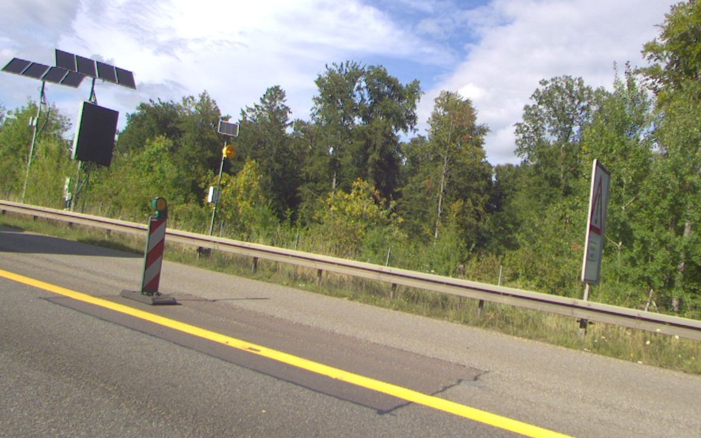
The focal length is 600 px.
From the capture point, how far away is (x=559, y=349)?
29.9ft

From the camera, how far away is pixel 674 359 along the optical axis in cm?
896

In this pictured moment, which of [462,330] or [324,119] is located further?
[324,119]

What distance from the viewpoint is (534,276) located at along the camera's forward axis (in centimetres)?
2226

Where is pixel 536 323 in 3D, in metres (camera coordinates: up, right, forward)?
(-1.88, 3.49, 10.90)

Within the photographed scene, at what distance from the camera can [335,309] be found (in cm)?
1038

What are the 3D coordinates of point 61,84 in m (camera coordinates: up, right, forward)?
(5.20, -11.61, 25.13)

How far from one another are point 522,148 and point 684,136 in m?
50.3

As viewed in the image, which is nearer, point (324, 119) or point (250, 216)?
point (250, 216)

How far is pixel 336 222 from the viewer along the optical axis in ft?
78.5

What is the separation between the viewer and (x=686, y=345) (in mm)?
9384

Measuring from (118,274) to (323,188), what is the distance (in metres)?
68.1

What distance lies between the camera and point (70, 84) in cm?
2543

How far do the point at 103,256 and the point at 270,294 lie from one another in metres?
5.14

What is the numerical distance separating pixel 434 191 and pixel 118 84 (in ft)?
150

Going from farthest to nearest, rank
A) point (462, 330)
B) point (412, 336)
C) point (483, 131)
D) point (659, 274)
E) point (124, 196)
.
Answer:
point (483, 131) > point (124, 196) > point (659, 274) > point (462, 330) > point (412, 336)

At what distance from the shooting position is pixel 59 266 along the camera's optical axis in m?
11.7

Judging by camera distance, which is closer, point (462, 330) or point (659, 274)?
point (462, 330)

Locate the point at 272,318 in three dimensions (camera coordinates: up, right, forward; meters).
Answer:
(-1.40, -1.11, 8.71)

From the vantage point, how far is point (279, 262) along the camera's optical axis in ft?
48.1

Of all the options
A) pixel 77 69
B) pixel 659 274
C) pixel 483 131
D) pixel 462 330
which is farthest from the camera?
pixel 483 131

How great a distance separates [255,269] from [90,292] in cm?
569

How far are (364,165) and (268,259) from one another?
2499 inches
